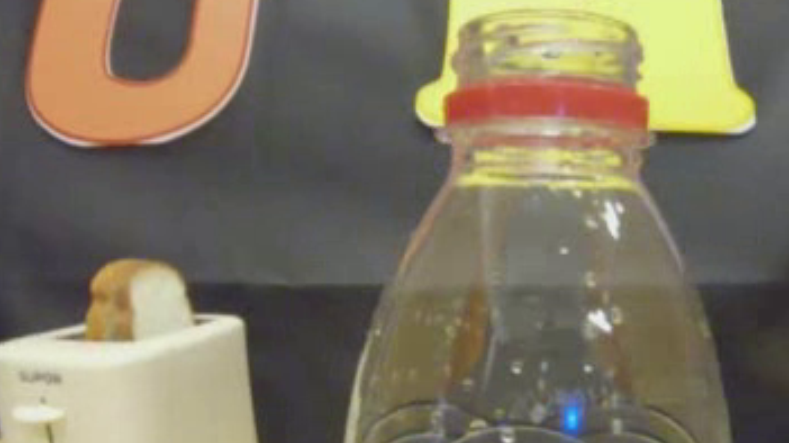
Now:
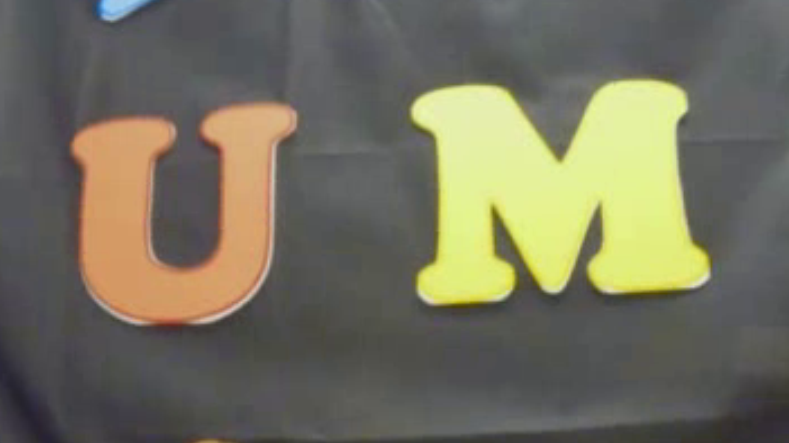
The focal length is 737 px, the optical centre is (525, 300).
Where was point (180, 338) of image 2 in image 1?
[129, 162]
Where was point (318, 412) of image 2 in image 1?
[282, 253]
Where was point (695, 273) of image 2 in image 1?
[739, 117]
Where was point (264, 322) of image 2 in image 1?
[229, 146]
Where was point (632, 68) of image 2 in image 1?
out of view
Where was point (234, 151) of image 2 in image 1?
out of view
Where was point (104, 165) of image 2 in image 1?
out of view
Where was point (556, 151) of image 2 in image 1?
out of view
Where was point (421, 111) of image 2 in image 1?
out of view
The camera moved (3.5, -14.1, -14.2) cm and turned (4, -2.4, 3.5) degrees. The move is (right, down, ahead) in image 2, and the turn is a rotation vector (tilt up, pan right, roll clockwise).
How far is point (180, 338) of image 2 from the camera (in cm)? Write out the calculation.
In image 1: (129, 162)
Lens distortion: too large to triangulate
Estimated depth: about 83.8 cm
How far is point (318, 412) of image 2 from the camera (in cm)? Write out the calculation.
In image 1: (282, 253)
Lens distortion: too large to triangulate
Estimated depth: about 82.8 cm
